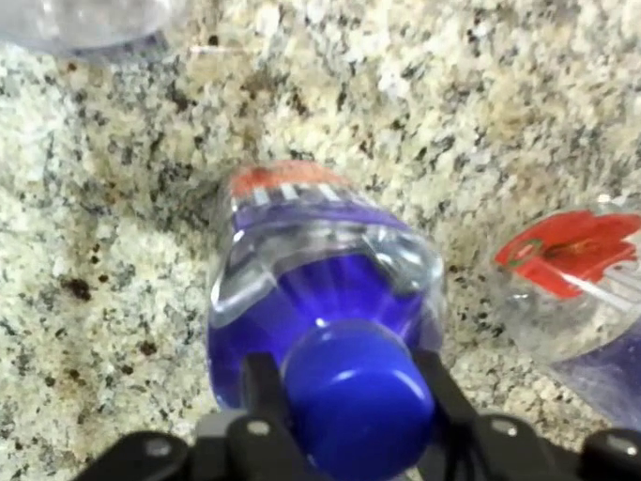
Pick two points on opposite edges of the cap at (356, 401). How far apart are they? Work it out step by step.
Physical span ≈ 3.4 cm
Edges: (320, 328), (393, 475)
Span in pixels = √((393 − 320)² + (475 − 328)²) = 164 px
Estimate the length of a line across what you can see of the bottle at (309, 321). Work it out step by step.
Physical span ≈ 6.0 cm
Edges: (209, 312), (440, 334)
Span in pixels = √((440 − 209)² + (334 − 312)²) = 232 px
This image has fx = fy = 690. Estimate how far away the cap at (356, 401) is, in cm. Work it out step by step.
Distance from the camera = focal length × physical span ÷ span in pixels = 690 × 3.4 ÷ 164 = 14.3 cm
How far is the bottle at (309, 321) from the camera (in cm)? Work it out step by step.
Distance from the camera = focal length × physical span ÷ span in pixels = 690 × 6.0 ÷ 232 = 17.8 cm
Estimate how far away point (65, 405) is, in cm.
33.2
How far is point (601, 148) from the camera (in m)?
0.300
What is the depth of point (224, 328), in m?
0.177
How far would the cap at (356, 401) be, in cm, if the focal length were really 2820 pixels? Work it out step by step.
Distance from the camera = focal length × physical span ÷ span in pixels = 2820 × 3.4 ÷ 164 = 58.5 cm
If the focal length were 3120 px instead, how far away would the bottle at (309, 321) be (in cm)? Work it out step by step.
Distance from the camera = focal length × physical span ÷ span in pixels = 3120 × 6.0 ÷ 232 = 80.7 cm
